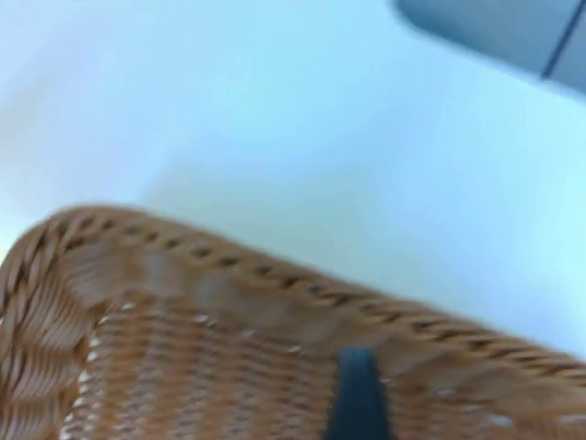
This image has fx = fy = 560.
How much distance separates the camera from the spot at pixel (77,176), in mm? Answer in JSON. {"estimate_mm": 428}
Work out how far the spot at pixel (148,75) is from the camera's viewpoint. Give it in mm. Answer in JSON. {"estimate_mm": 447}
The spot at pixel (353,121) — depth, in mm? Answer in JSON. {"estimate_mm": 414}
how far away is the spot at pixel (289,124) from the camera in this shot
Give it in mm. Answer in JSON. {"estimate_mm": 419}
Any idea how far the spot at pixel (92,109) is from the spot at pixel (77,176), in mm? Answer in JSON. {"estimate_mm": 57}
Tell me if the spot at pixel (92,109) is nearer to the camera than 290 millimetres. Answer in JSON. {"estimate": false}
